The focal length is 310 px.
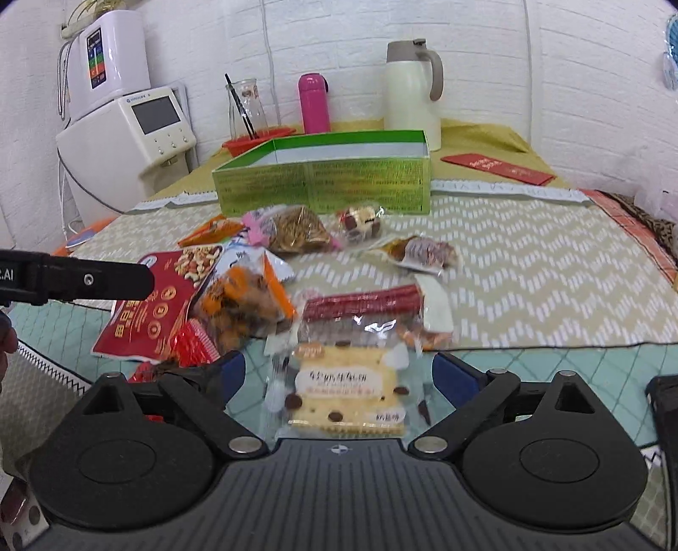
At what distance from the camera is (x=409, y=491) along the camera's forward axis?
0.043 meters

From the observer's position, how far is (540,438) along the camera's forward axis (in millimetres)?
50

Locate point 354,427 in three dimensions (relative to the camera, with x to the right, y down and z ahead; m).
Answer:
(0.007, 0.073, 0.140)

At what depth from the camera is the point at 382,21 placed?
0.579m

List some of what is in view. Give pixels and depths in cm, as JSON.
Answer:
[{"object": "teal quilted cloth", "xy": [550, 360], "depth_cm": 16.6}, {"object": "chevron-patterned beige mat", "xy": [530, 262], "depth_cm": 25.7}, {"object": "cream thermal jug", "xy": [413, 91], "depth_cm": 57.1}, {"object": "dark red stick-shaped sausage snack", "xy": [365, 302], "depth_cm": 20.4}, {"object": "pink flask", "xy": [313, 104], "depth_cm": 66.2}]

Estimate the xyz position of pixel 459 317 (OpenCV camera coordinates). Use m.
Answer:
(0.085, 0.030, 0.213)

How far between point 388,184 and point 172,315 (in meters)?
0.260

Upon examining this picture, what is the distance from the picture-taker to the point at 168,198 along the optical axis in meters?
0.569

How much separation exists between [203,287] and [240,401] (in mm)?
112

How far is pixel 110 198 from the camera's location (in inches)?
29.35

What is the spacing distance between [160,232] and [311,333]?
349 millimetres

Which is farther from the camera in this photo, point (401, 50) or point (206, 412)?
point (401, 50)

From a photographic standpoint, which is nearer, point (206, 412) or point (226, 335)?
point (206, 412)

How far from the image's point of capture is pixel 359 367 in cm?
17.0

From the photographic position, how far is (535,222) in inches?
12.50

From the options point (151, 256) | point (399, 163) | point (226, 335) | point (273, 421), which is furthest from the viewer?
point (399, 163)

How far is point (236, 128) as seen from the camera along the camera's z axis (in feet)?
2.185

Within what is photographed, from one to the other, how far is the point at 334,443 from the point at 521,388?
6.0 centimetres
